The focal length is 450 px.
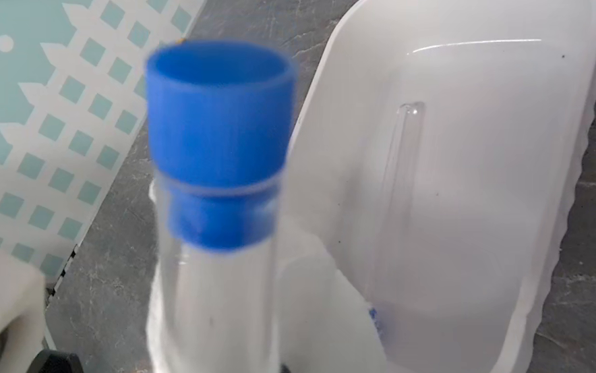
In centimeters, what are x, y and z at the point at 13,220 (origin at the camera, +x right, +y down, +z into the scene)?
(-41.7, 4.7, 60.4)

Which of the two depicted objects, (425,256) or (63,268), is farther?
(63,268)

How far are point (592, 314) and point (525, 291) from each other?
0.065 metres

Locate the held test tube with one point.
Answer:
[218,277]

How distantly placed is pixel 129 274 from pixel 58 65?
1.006 ft

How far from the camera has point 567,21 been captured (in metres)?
0.294

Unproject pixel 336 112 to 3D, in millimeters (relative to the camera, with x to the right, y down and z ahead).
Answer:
(26, -54, 352)

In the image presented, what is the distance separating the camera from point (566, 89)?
307mm

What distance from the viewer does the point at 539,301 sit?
24.4cm

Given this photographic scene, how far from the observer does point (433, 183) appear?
33.3cm

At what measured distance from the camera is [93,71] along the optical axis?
624 millimetres

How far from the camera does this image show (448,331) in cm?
29.7

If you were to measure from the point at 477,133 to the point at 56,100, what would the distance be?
21.52 inches

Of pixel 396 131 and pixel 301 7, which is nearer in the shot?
pixel 396 131

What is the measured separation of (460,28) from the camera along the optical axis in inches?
13.43

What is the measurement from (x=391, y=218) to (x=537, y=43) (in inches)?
5.53

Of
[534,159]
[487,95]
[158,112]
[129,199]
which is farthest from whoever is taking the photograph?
[129,199]

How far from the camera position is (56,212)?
0.645 meters
